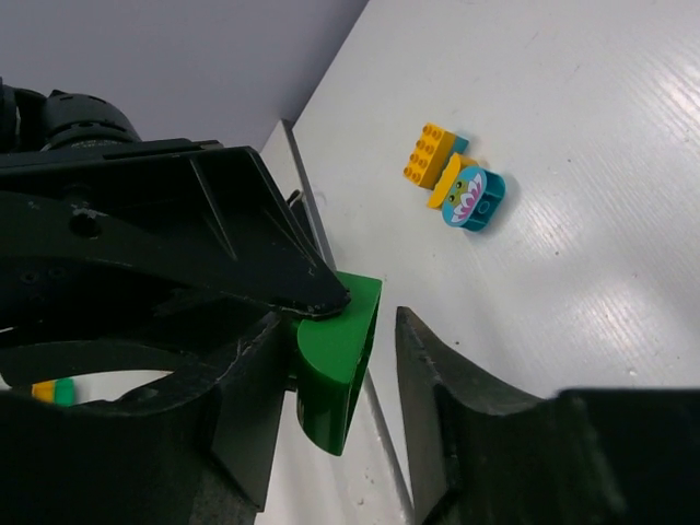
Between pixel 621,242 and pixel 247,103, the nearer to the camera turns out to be pixel 621,242.
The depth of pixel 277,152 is 0.812 m.
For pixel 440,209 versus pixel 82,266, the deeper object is pixel 440,209.
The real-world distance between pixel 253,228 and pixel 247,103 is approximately 0.700 m.
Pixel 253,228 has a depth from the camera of 0.151 m.
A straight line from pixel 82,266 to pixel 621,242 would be 0.350 m long.
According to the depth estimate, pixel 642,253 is 0.317 m from the camera.
